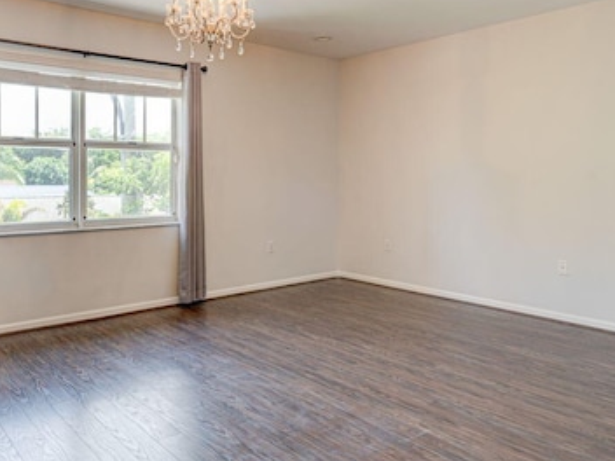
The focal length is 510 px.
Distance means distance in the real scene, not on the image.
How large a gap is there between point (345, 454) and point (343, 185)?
14.1 feet

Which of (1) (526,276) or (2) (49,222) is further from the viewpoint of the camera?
(1) (526,276)

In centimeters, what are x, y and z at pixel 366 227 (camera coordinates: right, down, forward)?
(67, -5, 626)

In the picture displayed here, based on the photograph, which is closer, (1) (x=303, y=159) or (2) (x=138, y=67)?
(2) (x=138, y=67)

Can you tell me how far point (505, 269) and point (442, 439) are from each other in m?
2.85

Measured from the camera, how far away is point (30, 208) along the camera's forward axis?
403 centimetres

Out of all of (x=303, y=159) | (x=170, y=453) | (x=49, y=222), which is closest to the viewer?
(x=170, y=453)

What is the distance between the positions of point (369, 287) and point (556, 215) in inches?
82.5

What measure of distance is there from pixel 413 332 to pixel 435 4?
274cm

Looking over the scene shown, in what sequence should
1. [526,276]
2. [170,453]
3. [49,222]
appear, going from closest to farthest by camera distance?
[170,453], [49,222], [526,276]

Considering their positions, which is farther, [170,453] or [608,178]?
[608,178]

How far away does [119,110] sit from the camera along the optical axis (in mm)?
4494

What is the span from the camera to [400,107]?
19.0 feet

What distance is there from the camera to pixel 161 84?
4.70m

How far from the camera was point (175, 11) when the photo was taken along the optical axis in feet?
9.13

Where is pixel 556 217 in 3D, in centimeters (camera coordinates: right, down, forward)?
(216, -14, 482)

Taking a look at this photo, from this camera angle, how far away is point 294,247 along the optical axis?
610cm

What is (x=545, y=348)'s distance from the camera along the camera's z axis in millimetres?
4114

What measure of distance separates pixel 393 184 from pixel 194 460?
4.17 metres

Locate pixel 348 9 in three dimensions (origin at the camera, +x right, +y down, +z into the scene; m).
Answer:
(0.35, -1.93, 4.36)

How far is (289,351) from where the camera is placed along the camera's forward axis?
3835mm

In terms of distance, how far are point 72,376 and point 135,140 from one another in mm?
2290

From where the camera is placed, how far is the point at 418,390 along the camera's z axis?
3.25 meters
